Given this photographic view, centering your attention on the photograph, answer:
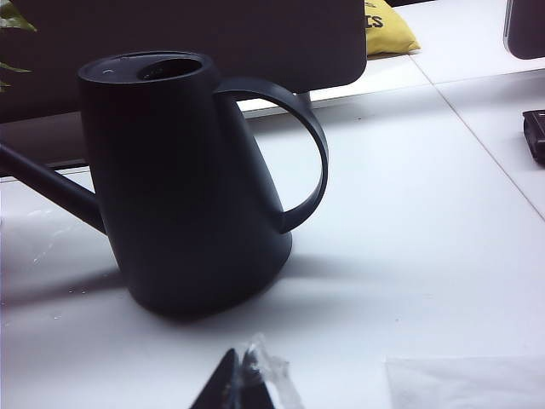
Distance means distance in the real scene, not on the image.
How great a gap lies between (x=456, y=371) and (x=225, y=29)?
0.518 meters

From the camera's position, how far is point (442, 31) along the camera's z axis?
2.802 feet

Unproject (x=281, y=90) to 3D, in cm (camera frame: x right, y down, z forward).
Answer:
(0.3, -7.5, 25.8)

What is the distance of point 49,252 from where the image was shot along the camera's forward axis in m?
0.404

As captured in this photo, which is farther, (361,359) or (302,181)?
(302,181)

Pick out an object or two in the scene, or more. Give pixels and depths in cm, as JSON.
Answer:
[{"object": "can", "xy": [180, 188], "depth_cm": 25.1}, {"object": "white sheet", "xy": [464, 384], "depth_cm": 21.7}, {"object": "yellow bag", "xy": [387, 29], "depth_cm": 74.7}]

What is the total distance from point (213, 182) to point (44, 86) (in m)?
0.539

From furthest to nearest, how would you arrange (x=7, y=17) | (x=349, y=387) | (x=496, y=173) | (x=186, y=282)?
(x=496, y=173), (x=7, y=17), (x=186, y=282), (x=349, y=387)

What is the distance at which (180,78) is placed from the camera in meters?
0.228

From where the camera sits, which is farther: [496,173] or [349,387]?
[496,173]

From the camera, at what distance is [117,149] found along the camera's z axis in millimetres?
243

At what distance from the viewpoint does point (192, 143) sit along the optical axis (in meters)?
0.242

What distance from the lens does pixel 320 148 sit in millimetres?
268

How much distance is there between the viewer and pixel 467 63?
0.655 m

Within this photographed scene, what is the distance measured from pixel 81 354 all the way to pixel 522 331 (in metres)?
0.298

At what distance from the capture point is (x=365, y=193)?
0.391 meters

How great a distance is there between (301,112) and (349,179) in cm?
18.1

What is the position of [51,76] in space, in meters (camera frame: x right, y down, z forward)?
(-0.362, -0.204, 0.624)
